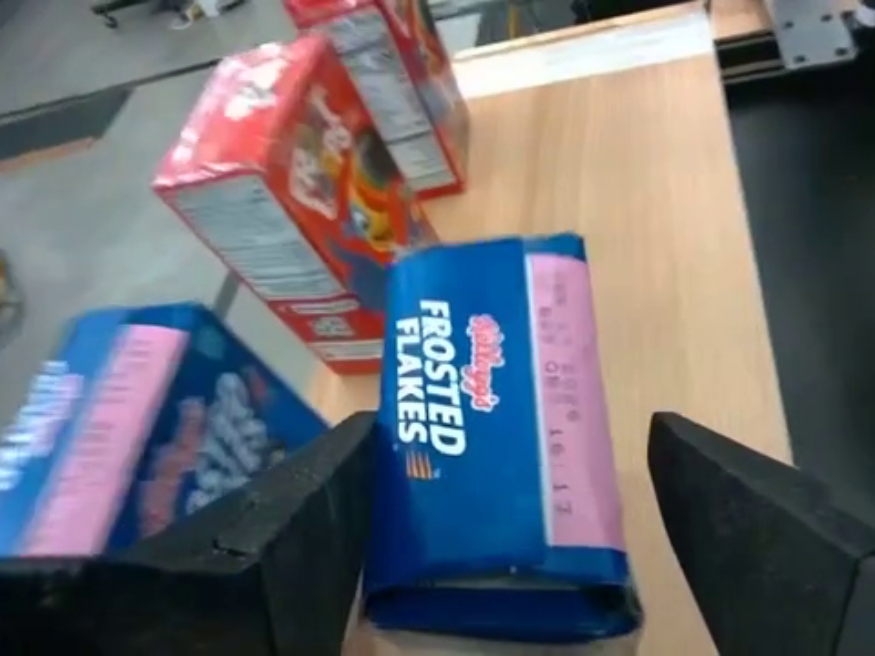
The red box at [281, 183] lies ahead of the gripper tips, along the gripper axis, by 8.8 cm.
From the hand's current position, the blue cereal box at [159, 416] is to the left.
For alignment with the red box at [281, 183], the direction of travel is left.
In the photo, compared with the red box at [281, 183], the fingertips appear lower.
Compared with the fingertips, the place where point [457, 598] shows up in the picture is lower.
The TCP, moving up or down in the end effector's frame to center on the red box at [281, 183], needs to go 3.7 cm up.
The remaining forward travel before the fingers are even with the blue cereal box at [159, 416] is 1.4 cm.
